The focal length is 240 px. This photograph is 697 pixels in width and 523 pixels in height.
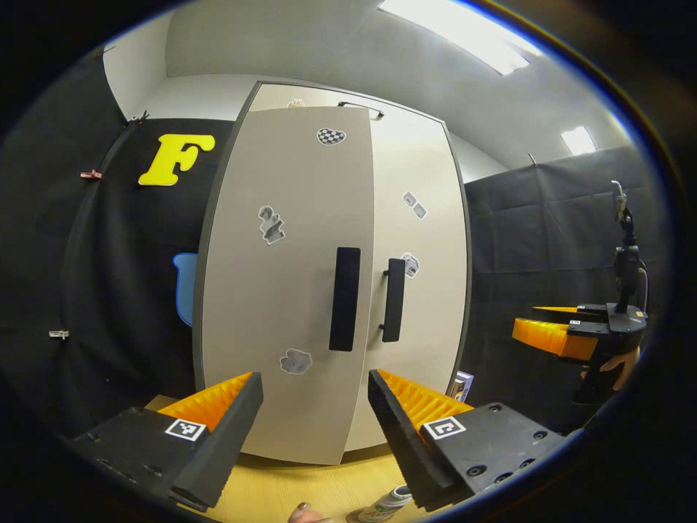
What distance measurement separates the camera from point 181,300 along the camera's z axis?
74.1 centimetres

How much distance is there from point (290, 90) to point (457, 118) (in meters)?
1.949

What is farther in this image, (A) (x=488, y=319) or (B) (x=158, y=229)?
(A) (x=488, y=319)

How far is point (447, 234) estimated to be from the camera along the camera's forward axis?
0.501m

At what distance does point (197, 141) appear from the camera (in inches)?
31.61

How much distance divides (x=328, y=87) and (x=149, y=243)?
92.0 centimetres

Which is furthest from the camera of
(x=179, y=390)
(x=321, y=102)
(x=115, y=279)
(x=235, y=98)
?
(x=235, y=98)

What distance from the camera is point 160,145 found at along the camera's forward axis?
70.3cm

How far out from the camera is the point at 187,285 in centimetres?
75.9

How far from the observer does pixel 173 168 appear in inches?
29.29

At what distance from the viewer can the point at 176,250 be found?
74.2 centimetres

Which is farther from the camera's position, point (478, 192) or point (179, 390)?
point (478, 192)

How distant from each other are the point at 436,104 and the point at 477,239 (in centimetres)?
142.7

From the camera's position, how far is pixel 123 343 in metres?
0.562

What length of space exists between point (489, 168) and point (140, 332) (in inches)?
124.39

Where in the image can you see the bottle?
(384, 504)

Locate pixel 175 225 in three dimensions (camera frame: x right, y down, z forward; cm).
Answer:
(-69.7, -17.2, 74.5)

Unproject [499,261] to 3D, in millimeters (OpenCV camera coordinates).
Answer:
(827, -4, 1078)
